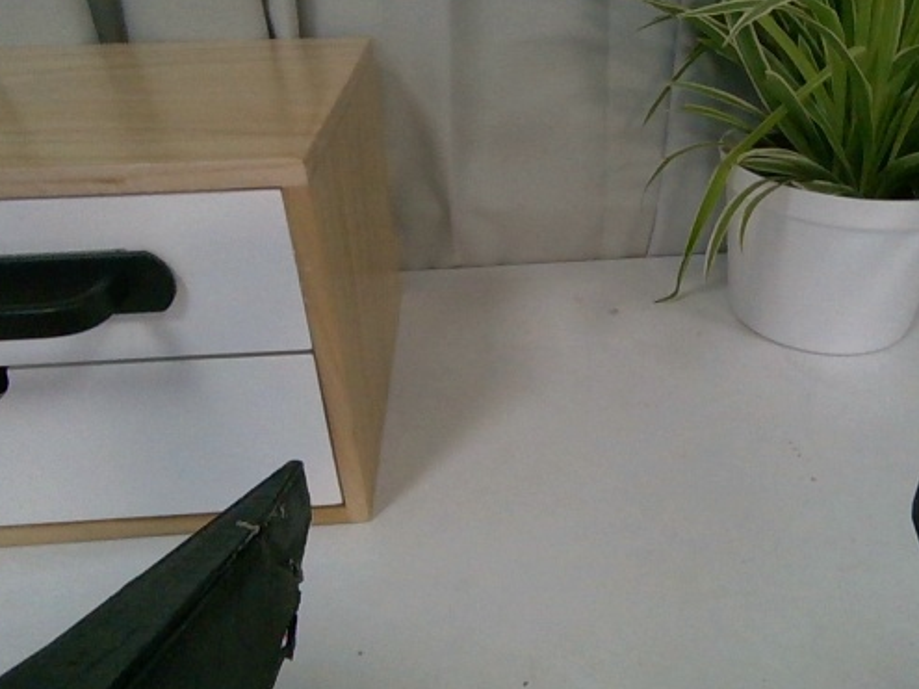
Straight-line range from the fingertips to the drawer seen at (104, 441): 34.6 centimeters.
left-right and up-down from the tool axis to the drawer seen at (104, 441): 22.3 centimeters left and 16.6 centimeters down.
